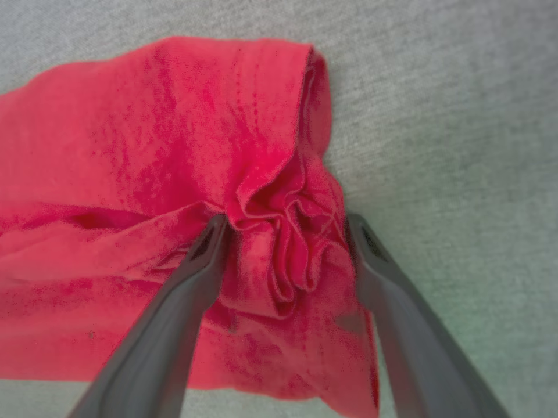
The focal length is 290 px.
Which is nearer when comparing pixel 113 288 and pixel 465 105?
pixel 465 105

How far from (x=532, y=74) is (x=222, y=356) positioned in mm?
137

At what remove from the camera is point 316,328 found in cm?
9.5

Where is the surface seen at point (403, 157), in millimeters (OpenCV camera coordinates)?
(37, -16, 84)

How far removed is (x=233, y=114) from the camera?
0.281ft

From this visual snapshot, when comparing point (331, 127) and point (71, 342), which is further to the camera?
point (71, 342)

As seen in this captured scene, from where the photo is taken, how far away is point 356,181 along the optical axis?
0.089m

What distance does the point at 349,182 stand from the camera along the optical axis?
90 mm

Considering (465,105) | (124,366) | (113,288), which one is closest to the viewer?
(124,366)

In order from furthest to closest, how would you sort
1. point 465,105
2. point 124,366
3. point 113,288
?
point 113,288 → point 465,105 → point 124,366

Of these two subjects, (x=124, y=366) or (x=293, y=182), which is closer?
(x=124, y=366)

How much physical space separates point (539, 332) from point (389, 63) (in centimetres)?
9.2

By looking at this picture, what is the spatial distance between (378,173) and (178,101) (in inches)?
2.62

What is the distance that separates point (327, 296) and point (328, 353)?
20 millimetres

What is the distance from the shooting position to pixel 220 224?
3.73 inches

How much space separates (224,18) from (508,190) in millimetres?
103

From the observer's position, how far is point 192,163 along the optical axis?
96 millimetres

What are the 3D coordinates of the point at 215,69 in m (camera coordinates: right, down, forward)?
(-0.019, -0.042, 0.084)

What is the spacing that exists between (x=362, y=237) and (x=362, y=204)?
0.011 meters

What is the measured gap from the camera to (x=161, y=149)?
3.71 inches

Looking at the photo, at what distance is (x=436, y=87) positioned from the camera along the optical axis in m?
0.079

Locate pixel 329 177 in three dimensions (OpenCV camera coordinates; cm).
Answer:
(1.6, -1.0, 9.0)

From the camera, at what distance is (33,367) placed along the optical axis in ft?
0.456
